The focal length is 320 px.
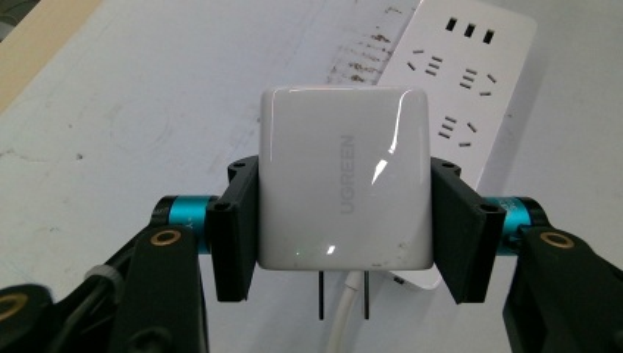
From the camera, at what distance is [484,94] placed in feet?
0.710

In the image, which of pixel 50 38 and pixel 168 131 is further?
pixel 50 38

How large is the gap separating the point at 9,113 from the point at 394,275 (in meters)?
0.346

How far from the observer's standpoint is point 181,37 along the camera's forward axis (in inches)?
11.42

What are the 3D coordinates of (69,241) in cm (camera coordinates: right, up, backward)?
(-18.0, -4.9, -23.6)

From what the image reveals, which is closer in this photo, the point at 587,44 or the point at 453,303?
the point at 453,303

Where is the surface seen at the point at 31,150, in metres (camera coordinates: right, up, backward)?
(-0.234, 0.022, -0.264)

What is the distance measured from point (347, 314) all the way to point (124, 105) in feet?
0.805

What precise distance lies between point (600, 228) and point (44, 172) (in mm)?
412

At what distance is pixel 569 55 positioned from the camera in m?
0.254

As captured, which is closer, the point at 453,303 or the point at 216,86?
the point at 453,303

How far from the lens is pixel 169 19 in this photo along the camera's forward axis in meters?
0.298

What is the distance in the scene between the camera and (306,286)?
213 mm

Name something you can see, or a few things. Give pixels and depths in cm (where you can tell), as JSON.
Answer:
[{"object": "white UGREEN charger", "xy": [343, 178]}, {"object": "power strip", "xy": [460, 94], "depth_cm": 21.8}]

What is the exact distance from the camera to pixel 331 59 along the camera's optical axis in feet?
0.882

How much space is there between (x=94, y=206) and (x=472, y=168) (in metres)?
0.273

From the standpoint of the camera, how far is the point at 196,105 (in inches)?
10.44

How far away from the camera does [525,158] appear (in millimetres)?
229
